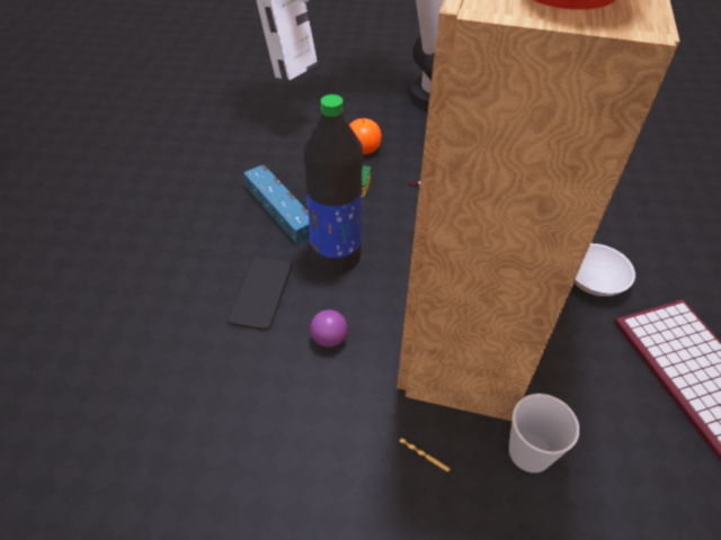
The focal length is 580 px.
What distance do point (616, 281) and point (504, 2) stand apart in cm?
66.8

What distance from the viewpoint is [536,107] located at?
18.37 inches

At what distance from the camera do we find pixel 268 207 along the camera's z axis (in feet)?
3.582

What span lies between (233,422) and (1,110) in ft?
3.279

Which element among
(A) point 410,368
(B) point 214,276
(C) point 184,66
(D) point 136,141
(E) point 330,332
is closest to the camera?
(A) point 410,368

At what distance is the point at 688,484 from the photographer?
76.4 cm

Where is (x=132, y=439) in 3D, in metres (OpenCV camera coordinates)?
(-0.313, 0.233, 0.797)

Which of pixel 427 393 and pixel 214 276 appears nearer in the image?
pixel 427 393

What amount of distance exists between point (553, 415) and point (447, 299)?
0.243m

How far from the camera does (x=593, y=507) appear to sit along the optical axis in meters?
0.742

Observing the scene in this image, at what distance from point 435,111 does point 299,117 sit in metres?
0.866

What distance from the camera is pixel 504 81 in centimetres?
45.7

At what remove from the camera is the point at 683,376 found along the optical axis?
0.855 meters

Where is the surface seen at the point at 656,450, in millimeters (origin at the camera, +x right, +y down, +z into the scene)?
(405, 247, 795)

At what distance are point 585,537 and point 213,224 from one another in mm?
781

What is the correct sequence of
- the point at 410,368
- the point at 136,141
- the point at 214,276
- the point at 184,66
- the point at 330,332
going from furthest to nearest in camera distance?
the point at 184,66 → the point at 136,141 → the point at 214,276 → the point at 330,332 → the point at 410,368

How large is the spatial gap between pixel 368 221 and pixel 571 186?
605mm

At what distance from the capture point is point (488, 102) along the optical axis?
474mm

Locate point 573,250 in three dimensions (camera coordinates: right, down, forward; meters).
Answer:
(0.208, -0.019, 0.565)

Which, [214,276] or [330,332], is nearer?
[330,332]

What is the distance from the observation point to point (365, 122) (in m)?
1.189

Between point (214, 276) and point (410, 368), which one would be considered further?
point (214, 276)

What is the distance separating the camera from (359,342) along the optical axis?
0.909 m
